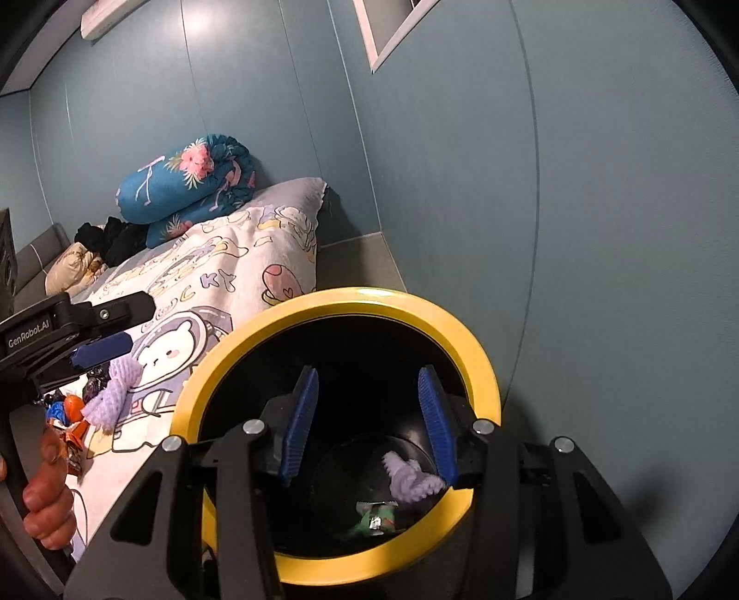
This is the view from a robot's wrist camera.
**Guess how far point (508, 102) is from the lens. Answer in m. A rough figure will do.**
Roughly 0.17 m from the viewpoint.

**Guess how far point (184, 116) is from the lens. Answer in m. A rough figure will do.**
Roughly 1.16 m from the viewpoint.

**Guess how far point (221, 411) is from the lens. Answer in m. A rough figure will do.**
Roughly 0.24 m from the viewpoint.

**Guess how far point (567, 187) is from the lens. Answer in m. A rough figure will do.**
Roughly 0.15 m from the viewpoint.

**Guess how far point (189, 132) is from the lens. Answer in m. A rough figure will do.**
Roughly 1.22 m from the viewpoint.

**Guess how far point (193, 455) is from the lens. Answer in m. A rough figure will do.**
Roughly 0.07 m from the viewpoint.

